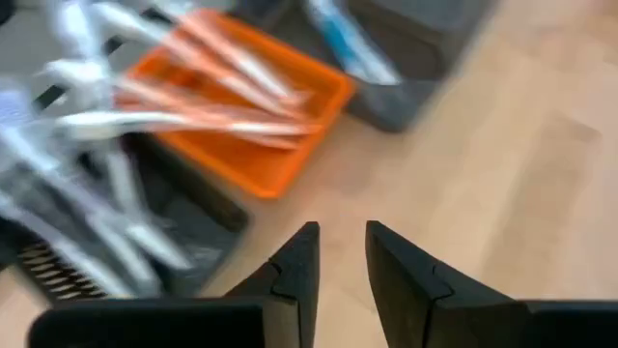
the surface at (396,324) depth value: 7.7 cm
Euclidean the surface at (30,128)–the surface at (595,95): 47.2 cm
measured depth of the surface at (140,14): 24.8 cm
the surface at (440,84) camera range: 30.6 cm
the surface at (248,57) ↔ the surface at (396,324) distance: 23.6 cm
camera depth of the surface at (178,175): 23.3 cm
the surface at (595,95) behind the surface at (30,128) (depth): 10.1 cm
